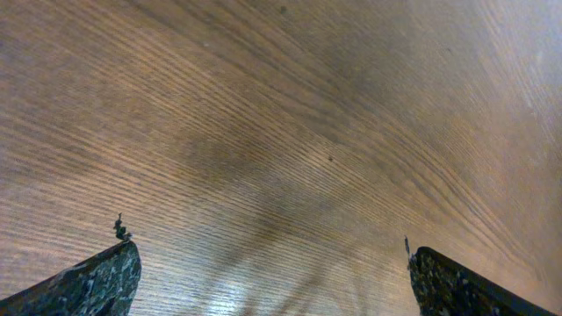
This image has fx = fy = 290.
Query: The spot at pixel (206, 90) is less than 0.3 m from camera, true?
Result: Yes.
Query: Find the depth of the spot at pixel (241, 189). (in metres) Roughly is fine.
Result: Roughly 0.15 m from the viewpoint.
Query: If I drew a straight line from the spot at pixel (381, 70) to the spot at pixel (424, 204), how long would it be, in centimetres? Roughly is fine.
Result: Somewhere around 13 cm.
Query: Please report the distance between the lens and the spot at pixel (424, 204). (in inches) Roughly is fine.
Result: 10 in or so.
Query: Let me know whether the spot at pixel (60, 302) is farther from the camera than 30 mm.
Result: Yes.
